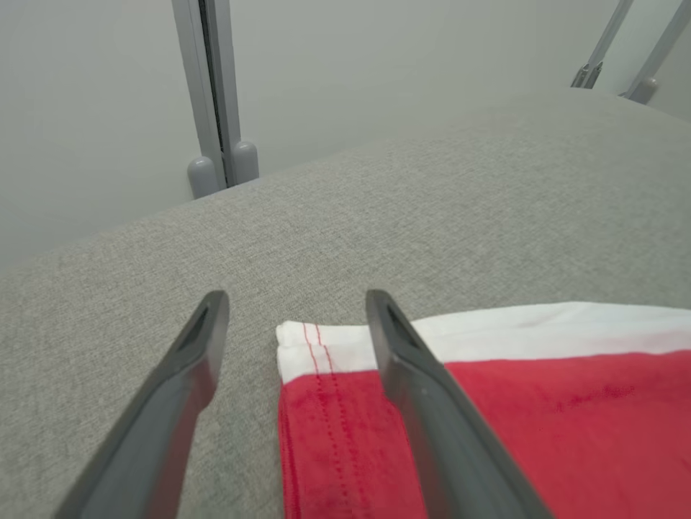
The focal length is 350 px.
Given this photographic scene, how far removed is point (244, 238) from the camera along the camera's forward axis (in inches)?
7.44

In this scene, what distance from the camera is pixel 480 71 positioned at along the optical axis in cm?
68.2

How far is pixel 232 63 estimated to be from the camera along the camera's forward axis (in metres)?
0.408

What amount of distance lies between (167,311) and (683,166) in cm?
41.2

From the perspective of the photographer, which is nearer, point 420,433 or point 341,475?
point 420,433

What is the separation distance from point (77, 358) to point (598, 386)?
194 millimetres

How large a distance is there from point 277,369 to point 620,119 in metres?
0.435

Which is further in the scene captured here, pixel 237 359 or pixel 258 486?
pixel 237 359

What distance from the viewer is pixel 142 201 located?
429mm

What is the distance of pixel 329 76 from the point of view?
19.84 inches

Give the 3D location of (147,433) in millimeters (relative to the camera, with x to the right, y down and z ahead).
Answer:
(-36, 32, 61)

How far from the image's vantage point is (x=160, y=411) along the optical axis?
0.065 m

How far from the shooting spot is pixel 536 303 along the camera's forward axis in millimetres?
171

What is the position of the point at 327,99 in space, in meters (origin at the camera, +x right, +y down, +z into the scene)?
(-0.027, -0.240, 0.528)

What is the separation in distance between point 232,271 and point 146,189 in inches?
13.18

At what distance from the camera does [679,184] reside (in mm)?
289

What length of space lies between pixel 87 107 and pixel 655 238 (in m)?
0.478

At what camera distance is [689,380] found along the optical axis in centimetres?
13.4

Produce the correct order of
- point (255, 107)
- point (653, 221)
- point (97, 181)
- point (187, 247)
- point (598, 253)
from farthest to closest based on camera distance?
point (255, 107), point (97, 181), point (653, 221), point (598, 253), point (187, 247)

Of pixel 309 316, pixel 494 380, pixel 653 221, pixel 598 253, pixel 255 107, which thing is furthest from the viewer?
pixel 255 107

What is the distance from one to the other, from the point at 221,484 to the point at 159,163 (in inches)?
16.05

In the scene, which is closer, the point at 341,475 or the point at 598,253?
the point at 341,475

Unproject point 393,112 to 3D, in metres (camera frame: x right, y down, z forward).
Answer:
(0.083, -0.257, 0.629)
